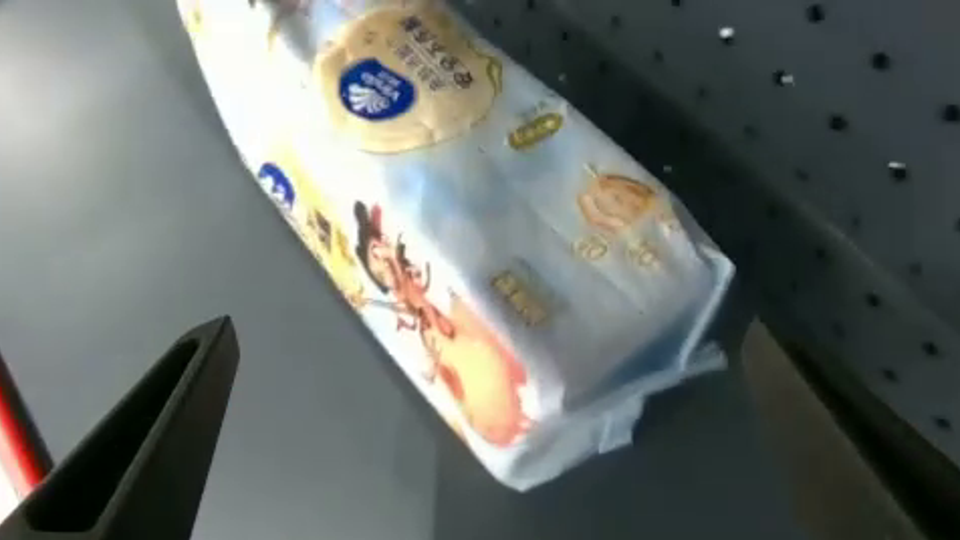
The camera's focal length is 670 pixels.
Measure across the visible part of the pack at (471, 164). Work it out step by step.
True span ≈ 9.9 cm
Endpoints: (333, 281), (557, 93)
Span in pixels = √((557 - 333)² + (281 - 93)²) = 292 px
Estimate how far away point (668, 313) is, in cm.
17.5
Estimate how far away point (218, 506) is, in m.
0.262
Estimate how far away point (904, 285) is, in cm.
22.9
